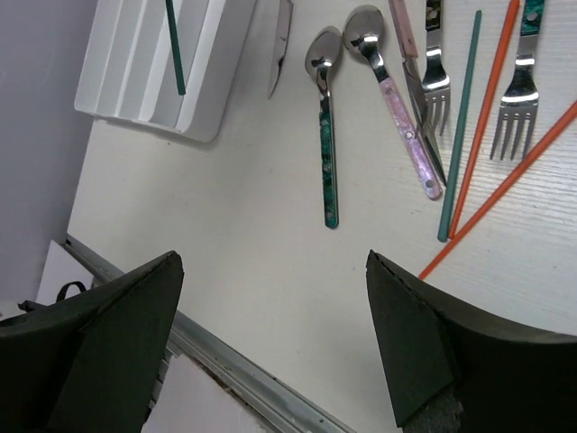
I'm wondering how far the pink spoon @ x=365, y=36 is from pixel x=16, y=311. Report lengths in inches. 18.7 inches
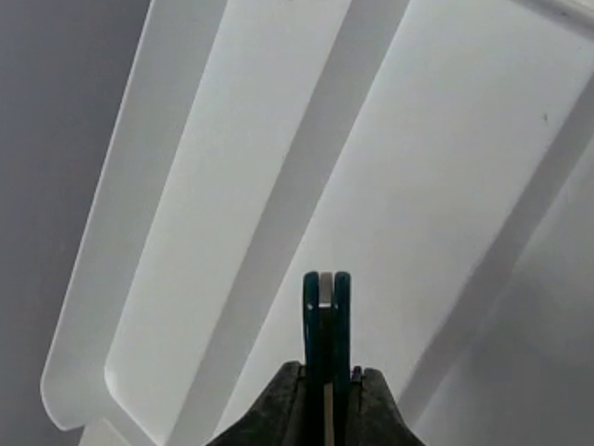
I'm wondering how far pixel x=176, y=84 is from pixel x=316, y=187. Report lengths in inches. 3.1 inches
